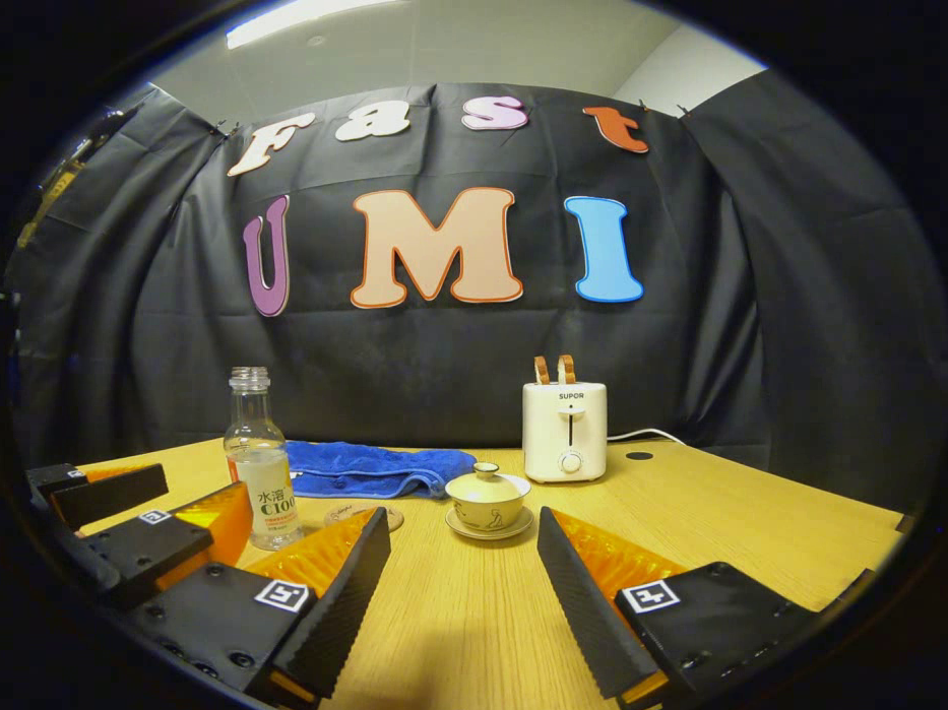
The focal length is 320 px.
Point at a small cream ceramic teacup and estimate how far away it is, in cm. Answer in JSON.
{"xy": [487, 498], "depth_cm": 29.0}
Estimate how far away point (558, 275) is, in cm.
66.4
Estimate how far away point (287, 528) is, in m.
0.24
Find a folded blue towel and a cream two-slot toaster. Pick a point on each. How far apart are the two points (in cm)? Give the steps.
Folded blue towel: at (367, 472), depth: about 44.2 cm
Cream two-slot toaster: at (565, 432), depth: about 45.6 cm
Gap across the image: about 30.1 cm
Depth gap = 45.6 - 44.2 = 1.4 cm
Straight-line distance = sqrt(gap across the image^2 + depth gap^2) = sqrt(30.1^2 + 1.4^2) = 30.1 cm
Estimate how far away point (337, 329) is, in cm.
67.8
